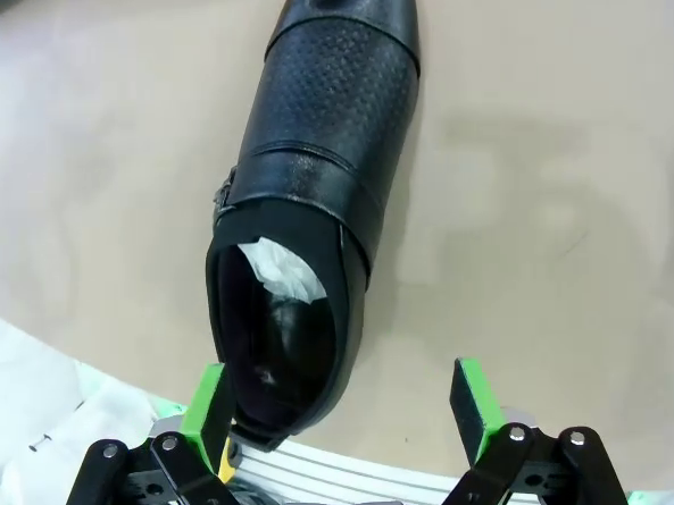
> Tell me the distance between the camera and the shoe at pixel column 315, row 178.
159 millimeters
> Could you check if the spot at pixel column 192, row 279 is closer to the camera than 100 millimeters? (Y/N)
N
> How far does the spot at pixel column 255, row 19 lie from the point of view of this shot?
230 millimeters
> How far apart, point to point, are the shoe at pixel column 315, row 178 and the spot at pixel column 200, row 258?
155 millimeters
> Depth estimate for the spot at pixel column 343, row 318, please.
158 millimeters
